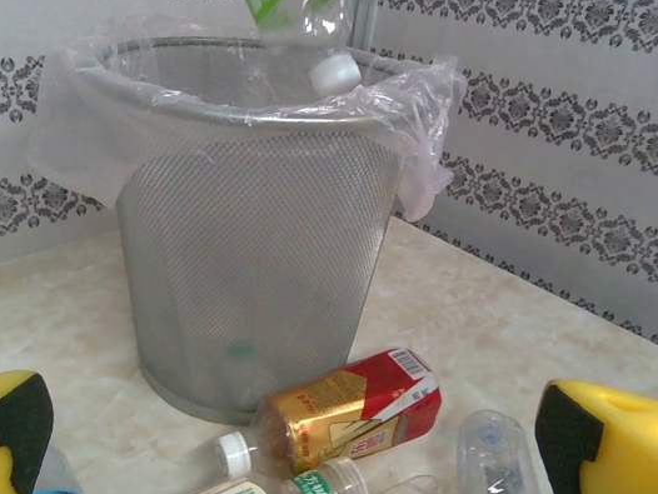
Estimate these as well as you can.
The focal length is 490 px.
Vertical misalignment, gripper frame, to the white cap: how much and which way, in cm? Format: JSON Use signs: + is up. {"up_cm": 1.8}
Along the gripper's pointing direction, would the white cap lie beyond a 20cm advance? Format: JSON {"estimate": true}
How much does the wrist need to advance for the fingertips to be even with the bin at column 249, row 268, in cm? Format: JSON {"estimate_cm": 21.5}
